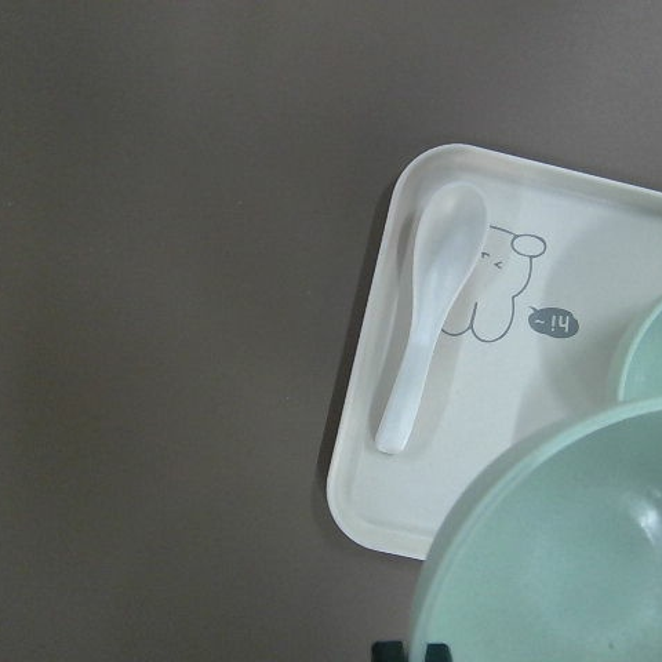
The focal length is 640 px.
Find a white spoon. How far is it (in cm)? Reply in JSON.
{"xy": [453, 226], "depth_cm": 33.4}
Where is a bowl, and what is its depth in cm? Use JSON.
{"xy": [636, 534], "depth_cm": 20.0}
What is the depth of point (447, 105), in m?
0.346
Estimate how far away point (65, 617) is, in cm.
35.1
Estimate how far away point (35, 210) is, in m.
0.339
